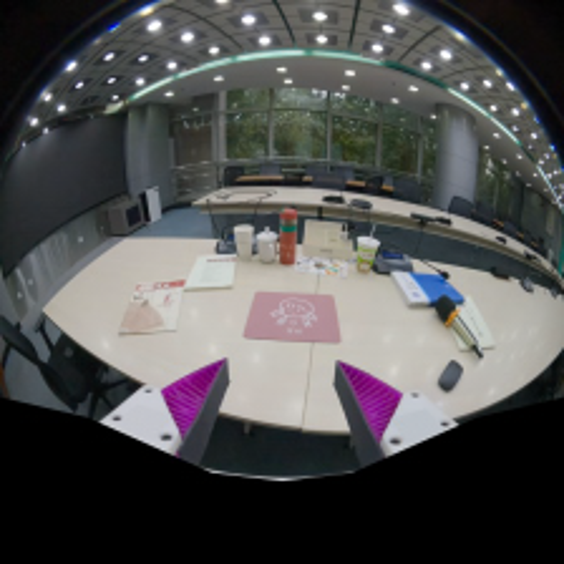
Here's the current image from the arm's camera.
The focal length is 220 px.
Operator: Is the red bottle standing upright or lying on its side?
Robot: The red bottle is standing upright.
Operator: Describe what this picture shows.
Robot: A wide-angle view of a meeting room shows a two-fingered gripper in front of a pale table with various items on it.
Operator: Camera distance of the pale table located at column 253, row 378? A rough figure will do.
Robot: 46 centimeters
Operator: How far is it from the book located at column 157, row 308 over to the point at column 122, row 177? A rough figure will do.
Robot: 440 centimeters
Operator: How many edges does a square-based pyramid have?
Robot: Eight edges
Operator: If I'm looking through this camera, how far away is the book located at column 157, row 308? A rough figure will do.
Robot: 64 centimeters
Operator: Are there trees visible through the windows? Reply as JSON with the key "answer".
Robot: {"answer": "yes"}
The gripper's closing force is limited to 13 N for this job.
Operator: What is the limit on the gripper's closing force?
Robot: 13 N
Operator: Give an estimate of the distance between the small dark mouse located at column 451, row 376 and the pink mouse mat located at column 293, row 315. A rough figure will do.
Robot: 49 centimeters
